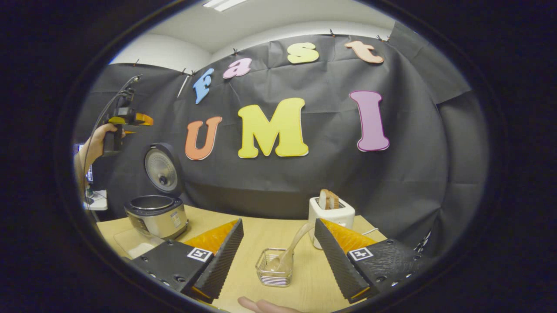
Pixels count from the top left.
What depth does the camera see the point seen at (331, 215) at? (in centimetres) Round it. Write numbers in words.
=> Thirty-five centimetres
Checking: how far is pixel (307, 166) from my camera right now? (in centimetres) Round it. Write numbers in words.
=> Sixty centimetres
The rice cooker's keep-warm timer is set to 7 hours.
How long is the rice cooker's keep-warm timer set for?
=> The keep-warm timer is set for 7 hours.
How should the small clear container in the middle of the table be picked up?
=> Gently by its sides, keeping it upright
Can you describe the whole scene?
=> A light wooden table holds an open rice cooker on the left, a small clear container in the middle and a white toaster with bread on the right. Behind it hangs a black backdrop with colorful letters on it. Black and orange gripper jaws reach in from both sides, and people's hands can be seen at the left and at the bottom.
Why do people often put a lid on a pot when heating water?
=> To trap heat so it boils faster
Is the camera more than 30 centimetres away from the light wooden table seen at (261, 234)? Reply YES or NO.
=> YES
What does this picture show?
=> A fisheye view shows a two-jawed gripper over a wooden table with a few kitchen items, in front of a black backdrop with colorful letters.
